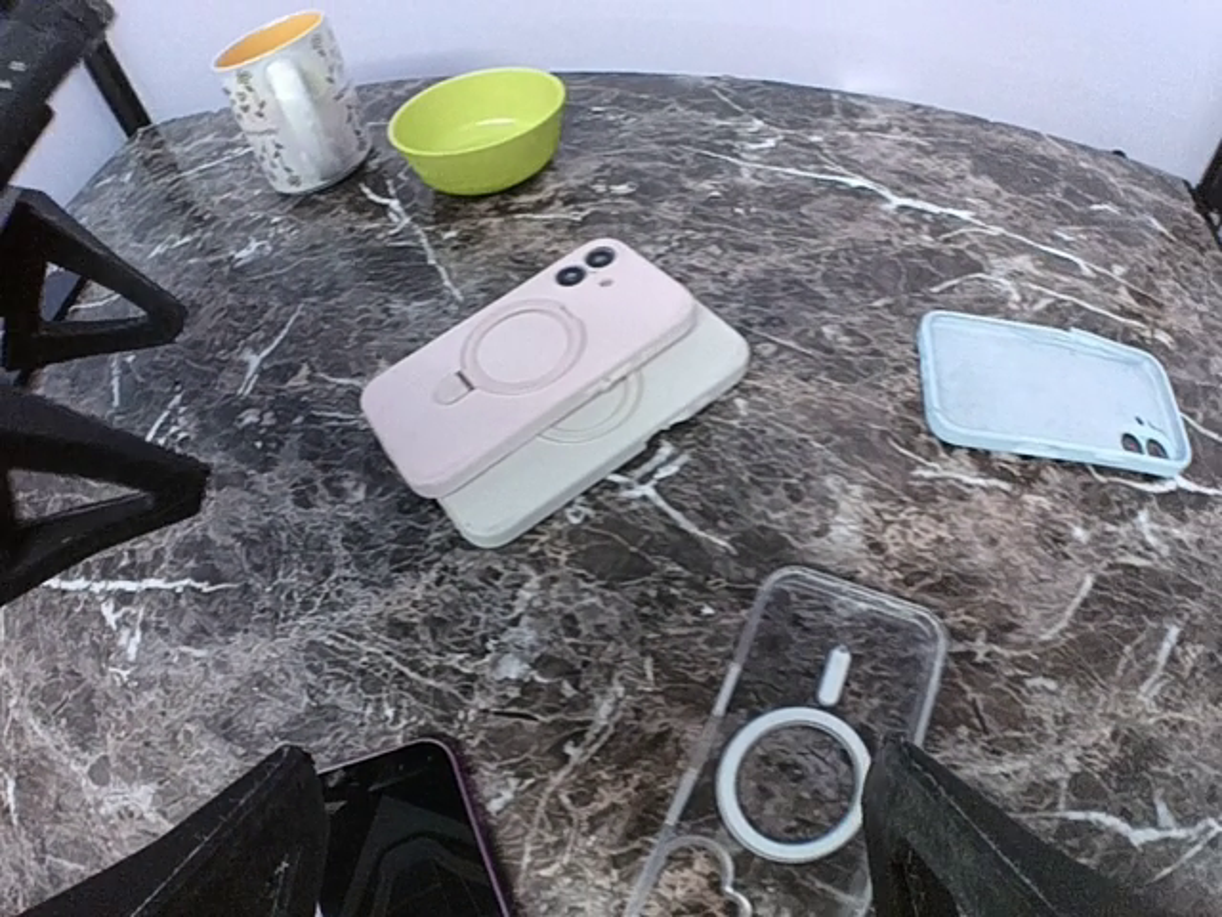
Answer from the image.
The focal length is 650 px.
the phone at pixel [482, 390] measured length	15 centimetres
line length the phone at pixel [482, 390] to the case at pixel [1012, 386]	25 centimetres
